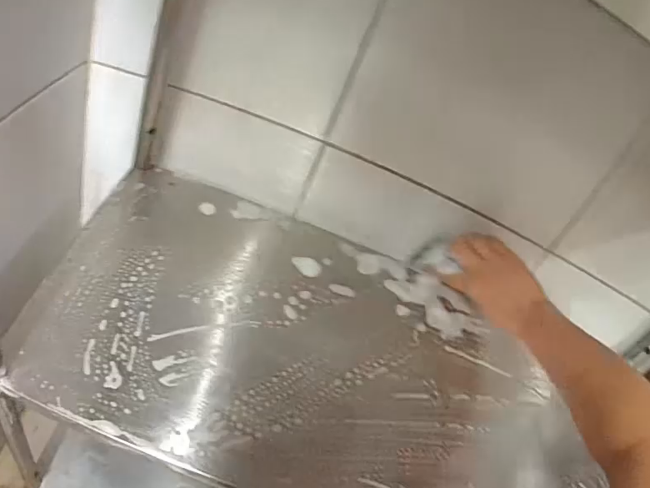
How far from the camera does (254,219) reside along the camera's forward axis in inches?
23.81

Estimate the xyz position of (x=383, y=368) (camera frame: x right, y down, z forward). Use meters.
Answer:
(0.061, 0.126, 0.514)

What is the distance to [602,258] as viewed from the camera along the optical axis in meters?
0.580

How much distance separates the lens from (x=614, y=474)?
31.0 centimetres

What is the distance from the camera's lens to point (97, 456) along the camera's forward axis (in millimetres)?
630

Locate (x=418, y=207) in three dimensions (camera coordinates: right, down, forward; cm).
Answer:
(11.1, -4.4, 59.9)

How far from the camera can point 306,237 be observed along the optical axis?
0.615 metres

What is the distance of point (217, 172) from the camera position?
608mm

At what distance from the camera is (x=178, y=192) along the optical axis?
58.2cm

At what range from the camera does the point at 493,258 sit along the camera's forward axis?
567mm

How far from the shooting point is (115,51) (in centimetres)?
50.8
